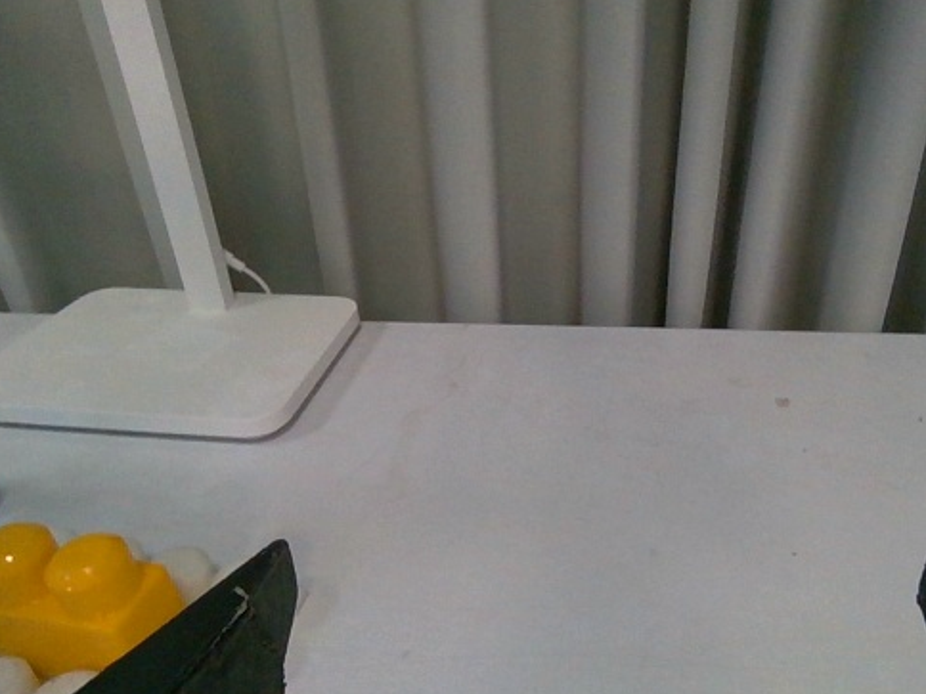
**Check the distance from my fingertips to the yellow block. Measure in cm.**
~23 cm.

